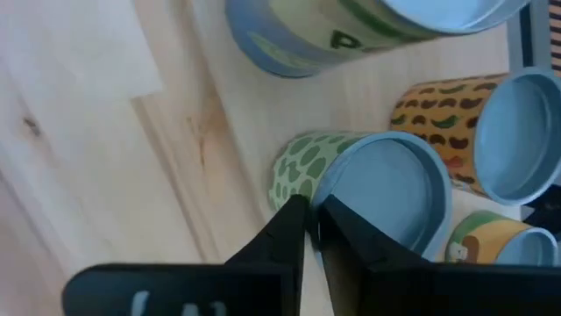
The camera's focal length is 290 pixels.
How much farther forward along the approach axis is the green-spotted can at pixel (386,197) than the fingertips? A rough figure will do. about 1 cm
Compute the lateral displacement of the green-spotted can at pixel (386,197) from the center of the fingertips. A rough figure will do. 3 cm right
